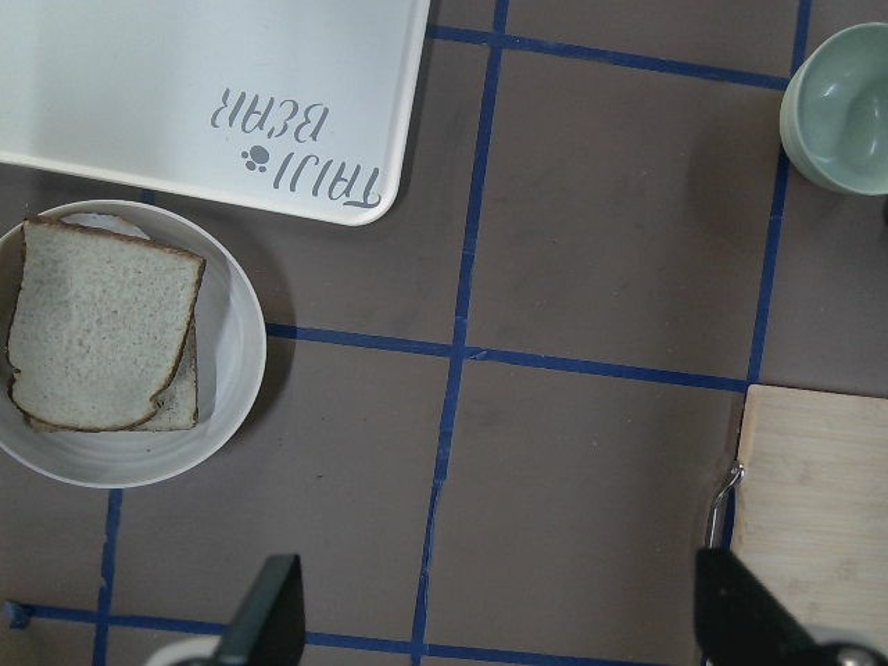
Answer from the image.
<question>Figure out the distance from the fingertips to the bread @ column 103, row 315. Measure in inches.</question>
<answer>15.4 inches</answer>
<question>Relative to where the hand is now, is the dark brown crust @ column 45, row 221 left or right?</question>
<answer>left</answer>
<question>How far sideways must you move the gripper to be aligned with the plate @ column 85, row 458? Measure in inches.</question>
<answer>10.9 inches left</answer>
<question>How far ahead of the fingertips is the dark brown crust @ column 45, row 221, measured along the gripper's pointing direction? Measure in inches.</question>
<answer>11.7 inches</answer>
<question>wrist camera vertical offset from the tool axis to the dark brown crust @ column 45, row 221
Measure in inches.</question>
<answer>4.0 inches up</answer>
<question>Looking down the gripper's axis, how far ahead of the tips is the plate @ column 85, row 458? Measure in inches.</question>
<answer>12.0 inches</answer>
